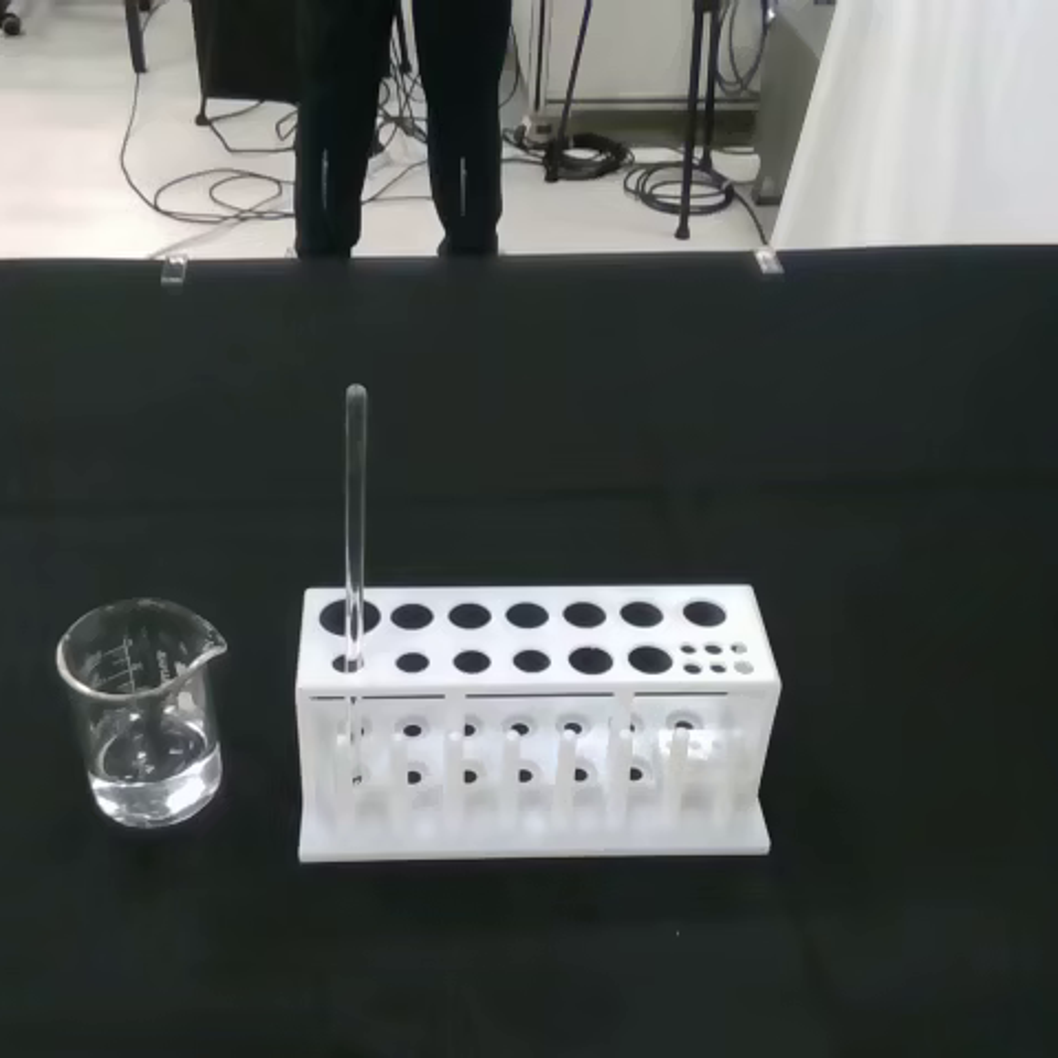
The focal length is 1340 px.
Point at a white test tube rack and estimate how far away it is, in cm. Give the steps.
Position in the image: (534, 721)
Opposite edges: (298, 724), (772, 721)
Span in pixels = sqrt((772 - 298)**2 + (724 - 721)**2) = 474 px
Actual span ~ 22.7 cm
Depth = focal length * actual span / span in pixels = 1340 * 22.7 / 474 = 64.2 cm
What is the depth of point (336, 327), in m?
1.048
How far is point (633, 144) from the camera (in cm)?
317.5
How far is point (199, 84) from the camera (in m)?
3.414
